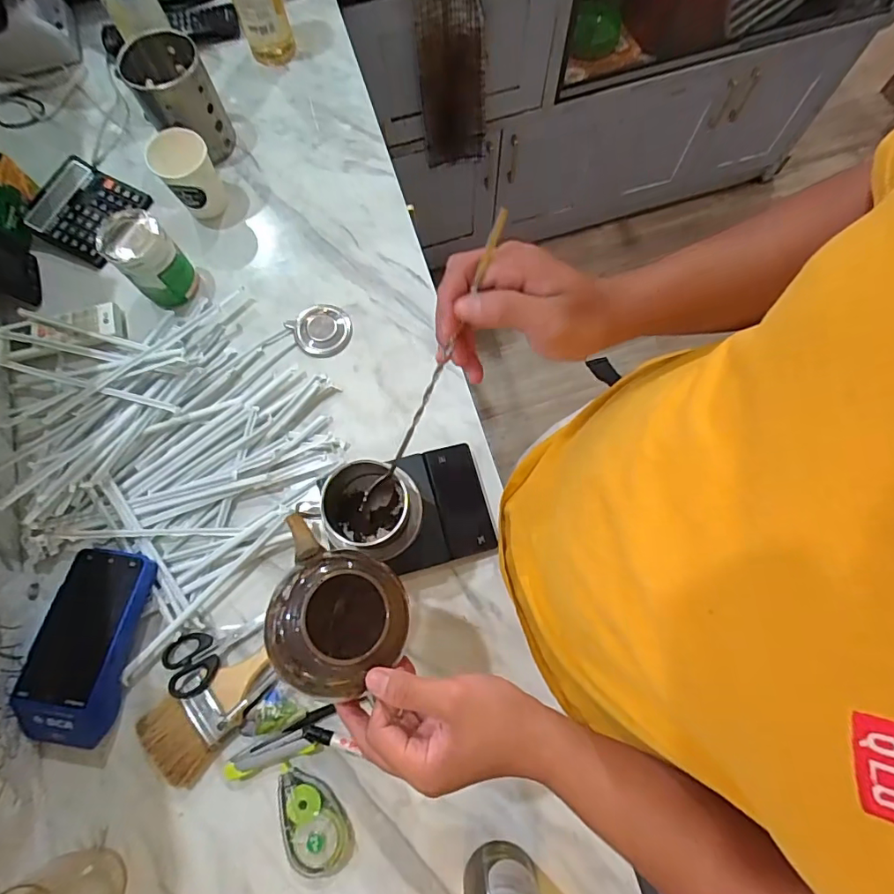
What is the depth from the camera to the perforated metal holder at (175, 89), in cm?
71.0
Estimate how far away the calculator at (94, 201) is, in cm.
72.5
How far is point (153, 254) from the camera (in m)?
0.622
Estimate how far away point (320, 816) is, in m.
0.510
